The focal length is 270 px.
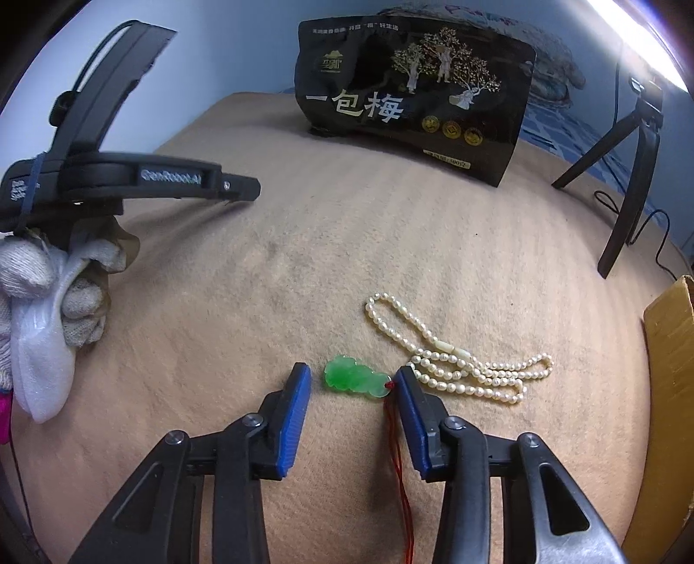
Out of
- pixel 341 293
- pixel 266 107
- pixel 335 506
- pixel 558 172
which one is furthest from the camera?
pixel 266 107

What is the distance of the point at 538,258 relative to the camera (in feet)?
0.520

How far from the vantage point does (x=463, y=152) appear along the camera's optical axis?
19.5 centimetres

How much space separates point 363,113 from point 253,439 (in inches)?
10.64

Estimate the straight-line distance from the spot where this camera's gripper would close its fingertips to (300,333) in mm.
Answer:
33

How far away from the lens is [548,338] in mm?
125

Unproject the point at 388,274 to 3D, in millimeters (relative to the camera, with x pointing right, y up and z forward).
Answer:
(22, 15, 151)

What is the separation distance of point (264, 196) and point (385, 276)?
12.2 centimetres

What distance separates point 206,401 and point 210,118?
1.478 ft

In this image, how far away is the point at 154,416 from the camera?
0.106 m

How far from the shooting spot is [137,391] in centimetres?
11.2

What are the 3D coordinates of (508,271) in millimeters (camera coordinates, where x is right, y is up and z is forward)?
(104, 20, 152)

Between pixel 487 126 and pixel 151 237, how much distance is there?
30.1 cm

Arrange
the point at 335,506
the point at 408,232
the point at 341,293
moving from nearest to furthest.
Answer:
the point at 335,506, the point at 341,293, the point at 408,232

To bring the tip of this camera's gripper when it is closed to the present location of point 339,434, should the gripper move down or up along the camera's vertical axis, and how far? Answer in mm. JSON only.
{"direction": "down", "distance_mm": 21}

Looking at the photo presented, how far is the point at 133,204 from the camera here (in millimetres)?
213

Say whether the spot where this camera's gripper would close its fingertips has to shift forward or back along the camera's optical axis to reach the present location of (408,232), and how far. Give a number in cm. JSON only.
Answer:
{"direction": "forward", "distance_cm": 4.0}

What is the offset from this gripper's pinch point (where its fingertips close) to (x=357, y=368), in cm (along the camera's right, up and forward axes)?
(0.2, 0.6, -1.0)

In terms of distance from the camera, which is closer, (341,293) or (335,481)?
(335,481)

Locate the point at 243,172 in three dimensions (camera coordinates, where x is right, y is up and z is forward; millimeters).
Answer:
(-102, 123, 220)

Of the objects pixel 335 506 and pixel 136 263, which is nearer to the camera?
pixel 335 506

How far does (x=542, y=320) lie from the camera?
5.17 inches

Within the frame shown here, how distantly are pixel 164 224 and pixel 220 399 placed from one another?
0.169m

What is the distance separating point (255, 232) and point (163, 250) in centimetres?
8.0

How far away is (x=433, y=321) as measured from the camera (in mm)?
134

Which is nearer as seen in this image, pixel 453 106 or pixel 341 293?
pixel 341 293

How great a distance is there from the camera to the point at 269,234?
0.170 m
